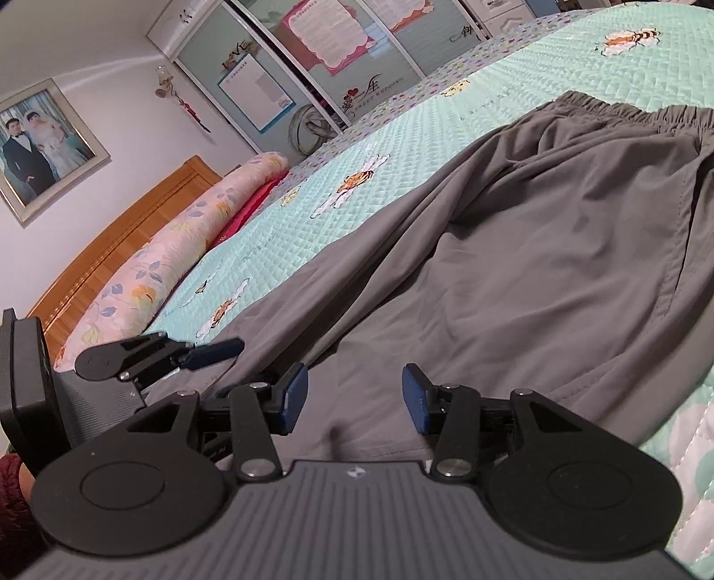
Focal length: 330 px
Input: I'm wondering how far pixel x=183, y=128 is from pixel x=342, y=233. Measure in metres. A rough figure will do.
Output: 2.41 metres
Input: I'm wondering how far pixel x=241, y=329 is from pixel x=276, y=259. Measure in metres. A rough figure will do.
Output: 0.22 metres
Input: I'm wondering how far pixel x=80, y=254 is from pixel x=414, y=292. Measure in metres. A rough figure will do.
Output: 1.65 metres
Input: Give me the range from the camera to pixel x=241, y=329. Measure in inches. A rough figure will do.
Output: 14 inches
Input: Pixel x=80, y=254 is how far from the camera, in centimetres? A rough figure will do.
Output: 114 centimetres
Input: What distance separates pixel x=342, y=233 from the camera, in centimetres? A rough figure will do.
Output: 42 centimetres
